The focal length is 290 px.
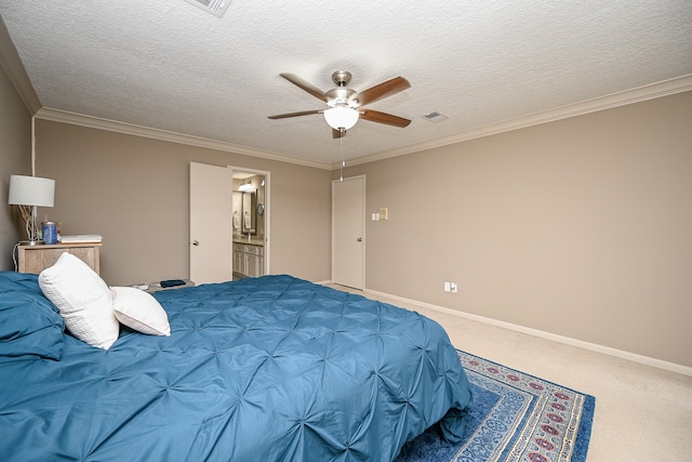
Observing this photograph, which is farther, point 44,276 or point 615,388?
point 615,388

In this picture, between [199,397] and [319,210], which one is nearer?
[199,397]

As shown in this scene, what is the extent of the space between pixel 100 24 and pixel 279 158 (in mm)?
3301

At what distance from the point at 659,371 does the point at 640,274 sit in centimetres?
83

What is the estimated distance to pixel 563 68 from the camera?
2.30m

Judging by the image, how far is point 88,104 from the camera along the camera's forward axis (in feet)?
9.95

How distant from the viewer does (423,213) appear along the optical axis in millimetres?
4371

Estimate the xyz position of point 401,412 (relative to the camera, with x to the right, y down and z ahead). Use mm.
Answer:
(270, 881, 1405)

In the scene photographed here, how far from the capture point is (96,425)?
32.1 inches

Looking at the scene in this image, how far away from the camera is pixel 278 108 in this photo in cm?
308

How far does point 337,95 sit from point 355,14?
541 millimetres

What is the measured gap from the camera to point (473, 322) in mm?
3705

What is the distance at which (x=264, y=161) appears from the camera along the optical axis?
16.3 ft

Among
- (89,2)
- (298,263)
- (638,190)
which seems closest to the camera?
(89,2)

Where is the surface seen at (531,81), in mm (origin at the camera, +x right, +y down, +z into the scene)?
(1602, -1289, 2502)

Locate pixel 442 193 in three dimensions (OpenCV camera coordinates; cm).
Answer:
(138, -54, 413)

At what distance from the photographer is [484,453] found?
5.27ft

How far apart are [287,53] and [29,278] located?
6.60 feet

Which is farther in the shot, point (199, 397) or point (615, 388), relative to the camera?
point (615, 388)

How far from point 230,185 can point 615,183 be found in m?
4.66

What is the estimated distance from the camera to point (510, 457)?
1.58 meters

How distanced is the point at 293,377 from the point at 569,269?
3.21 metres

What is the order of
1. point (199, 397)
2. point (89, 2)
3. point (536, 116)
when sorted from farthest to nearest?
point (536, 116)
point (89, 2)
point (199, 397)
